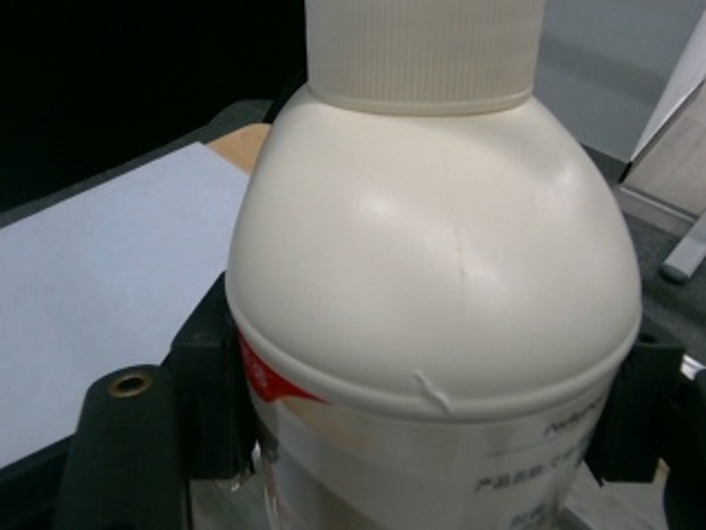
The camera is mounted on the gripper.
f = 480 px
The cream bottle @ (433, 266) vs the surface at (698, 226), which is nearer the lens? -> Looks like the cream bottle @ (433, 266).
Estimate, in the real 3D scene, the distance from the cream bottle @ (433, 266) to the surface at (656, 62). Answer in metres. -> Close to 1.501 metres.
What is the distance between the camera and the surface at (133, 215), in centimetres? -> Around 38.6 centimetres.
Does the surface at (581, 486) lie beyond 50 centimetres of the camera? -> No.
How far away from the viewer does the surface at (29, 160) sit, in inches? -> Somewhere near 41.0 inches.
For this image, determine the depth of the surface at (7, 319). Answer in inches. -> I'd say 12.4 inches.
